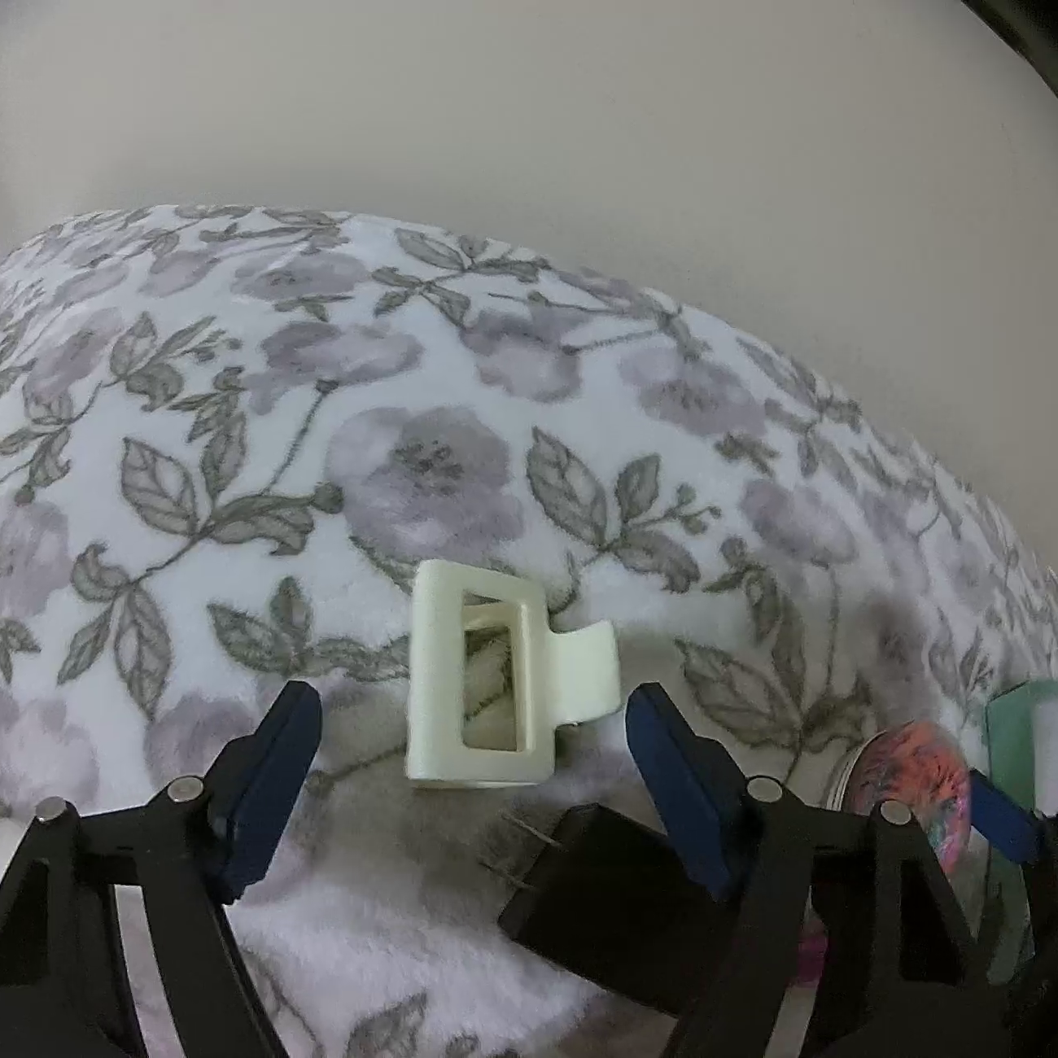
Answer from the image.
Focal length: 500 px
<question>How wide does the cream plastic clip measure?
A) 11.9cm B) 3.0cm C) 7.5cm D) 4.7cm</question>
<answer>D</answer>
<question>Find the depth of the cream plastic clip.
A) 11.6cm B) 20.1cm</question>
<answer>A</answer>
<question>Tell me the distance between the camera and the floral bedspread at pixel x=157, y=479.
A) 15.3cm B) 3.4cm C) 32.2cm D) 7.2cm</question>
<answer>A</answer>
